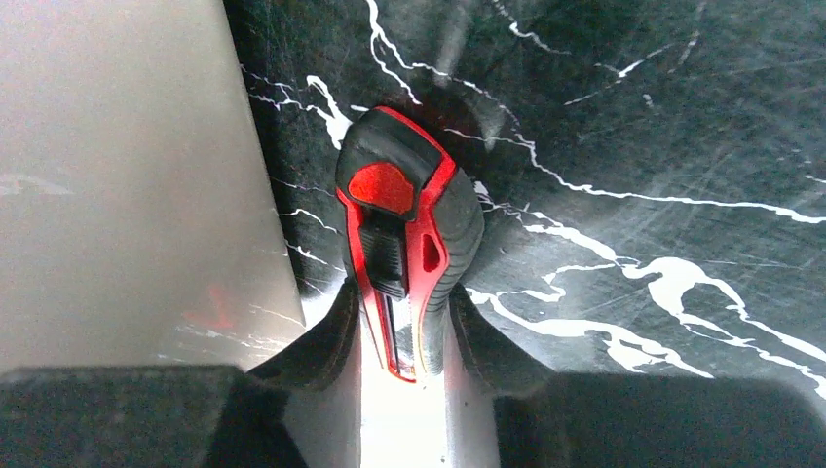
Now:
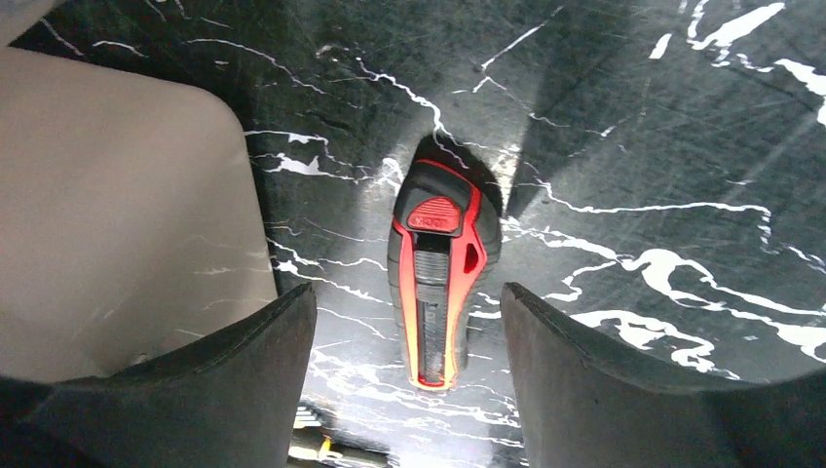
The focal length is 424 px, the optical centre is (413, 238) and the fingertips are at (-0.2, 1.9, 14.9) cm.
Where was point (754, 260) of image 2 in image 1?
[810, 295]
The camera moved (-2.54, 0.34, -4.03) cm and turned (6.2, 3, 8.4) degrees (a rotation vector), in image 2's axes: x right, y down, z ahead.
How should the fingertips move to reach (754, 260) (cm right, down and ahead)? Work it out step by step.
Match in image 1: (810, 295)
Lens distortion: small
Without the rotation = (810, 295) rotated by (-6.2, -3, -8.4) degrees = (782, 283)
Parallax in x = 782 - 754 = 28 px
Pixels from centre = 782 - 413 = 369 px
Depth = (focal length * move right - pixels from centre * move ahead) / parallax = (424 * (-2.54) - 369 * (-4.03)) / 28 = (-1076.96 - (-1487.07)) / 28 = 410.11 / 28 = 14.6 cm
Right of the camera ~ 11.9 cm
Down from the camera ~ 0.8 cm
From the fingertips = (right, down, depth) - fingertips = (11.9, 0.8, 14.6) - (-0.2, 1.9, 14.9) = (12.1, -1.1, -0.3) cm
Is that point where the fingertips would close? no
